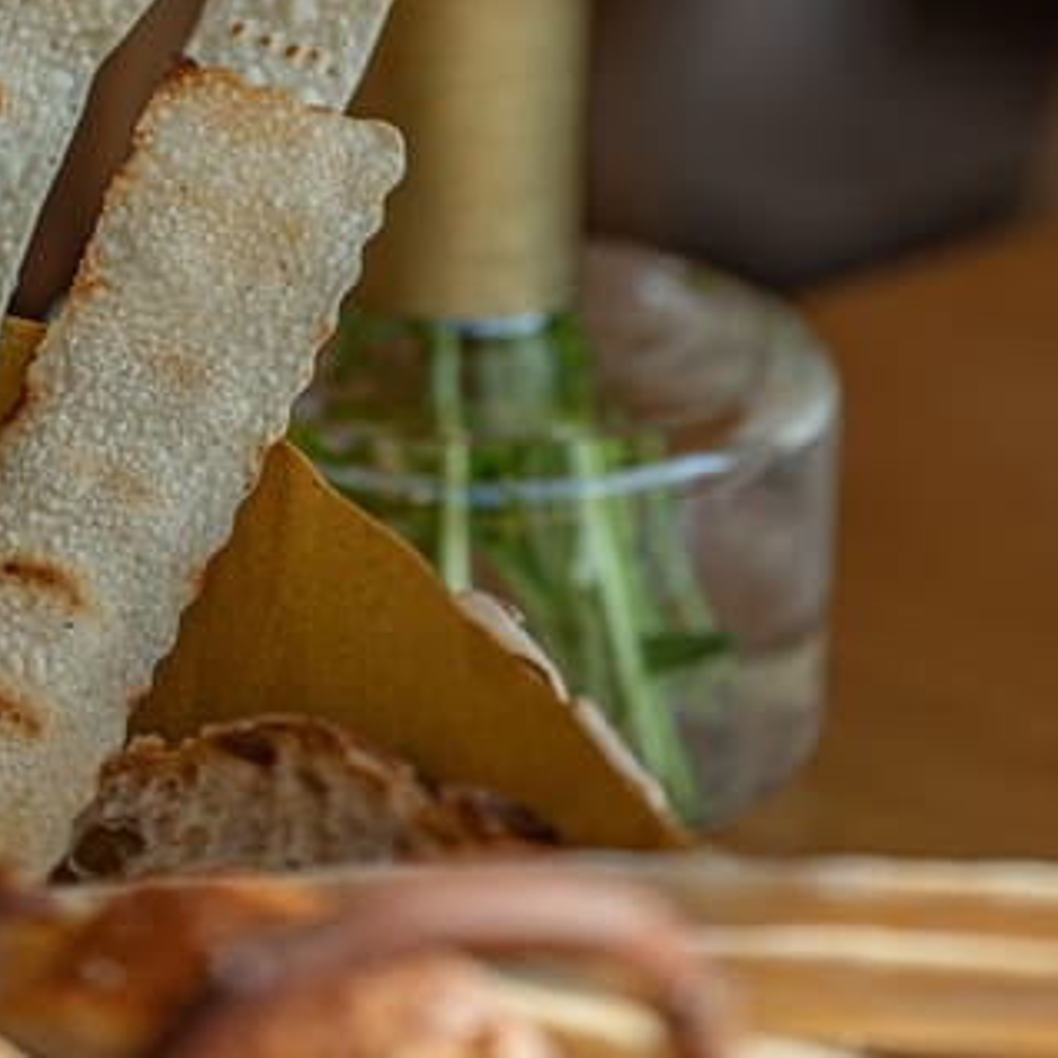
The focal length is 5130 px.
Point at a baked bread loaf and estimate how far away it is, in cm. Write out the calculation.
Location: (277, 806)
Edges: (88, 806), (540, 820)
Apparent size = √((540 − 88)² + (820 − 806)²) = 452 px
Physical size ≈ 5.5 cm
Distance from the camera = focal length × physical size ÷ apparent size = 5130 × 5.5 ÷ 452 = 62.4 cm
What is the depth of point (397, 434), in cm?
81.7
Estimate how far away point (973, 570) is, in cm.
93.5
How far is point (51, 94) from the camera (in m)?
0.65
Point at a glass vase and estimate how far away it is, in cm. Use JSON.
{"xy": [583, 394], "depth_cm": 83.2}
